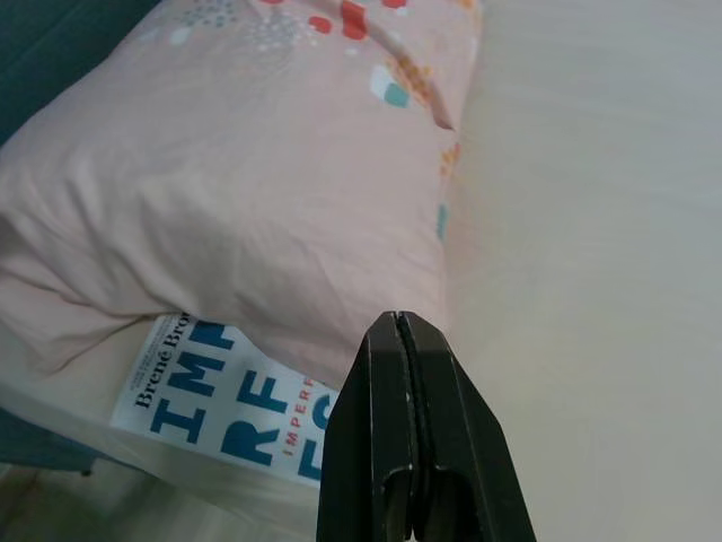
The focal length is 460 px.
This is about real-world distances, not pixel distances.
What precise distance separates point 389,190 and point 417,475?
270 mm

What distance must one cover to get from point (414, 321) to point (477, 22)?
49.0cm

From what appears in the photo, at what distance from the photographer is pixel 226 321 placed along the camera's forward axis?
322 mm

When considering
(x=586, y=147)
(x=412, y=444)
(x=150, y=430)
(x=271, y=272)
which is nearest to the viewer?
(x=412, y=444)

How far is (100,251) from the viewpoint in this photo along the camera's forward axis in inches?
12.18

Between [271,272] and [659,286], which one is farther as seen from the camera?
[659,286]

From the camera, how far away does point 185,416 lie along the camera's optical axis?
1.161ft

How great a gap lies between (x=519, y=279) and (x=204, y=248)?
0.869 ft

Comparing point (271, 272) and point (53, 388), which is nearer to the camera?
point (271, 272)

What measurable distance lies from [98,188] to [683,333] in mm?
467

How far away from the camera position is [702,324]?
15.14 inches

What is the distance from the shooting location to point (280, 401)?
347 mm

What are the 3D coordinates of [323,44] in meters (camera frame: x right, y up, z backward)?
(-0.030, 0.183, -0.379)

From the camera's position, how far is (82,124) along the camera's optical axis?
0.33 metres

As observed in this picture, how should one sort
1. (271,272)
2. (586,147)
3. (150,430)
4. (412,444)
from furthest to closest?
1. (586,147)
2. (150,430)
3. (271,272)
4. (412,444)

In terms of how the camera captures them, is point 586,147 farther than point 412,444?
Yes

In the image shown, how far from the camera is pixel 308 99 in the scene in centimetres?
34.6

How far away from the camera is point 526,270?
404 mm

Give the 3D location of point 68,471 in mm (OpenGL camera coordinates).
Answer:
(-527, -376, -824)

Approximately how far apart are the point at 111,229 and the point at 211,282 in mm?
76

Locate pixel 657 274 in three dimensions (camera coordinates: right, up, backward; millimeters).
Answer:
(270, -10, -407)

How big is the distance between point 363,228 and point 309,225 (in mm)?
36

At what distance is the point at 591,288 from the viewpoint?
398 millimetres
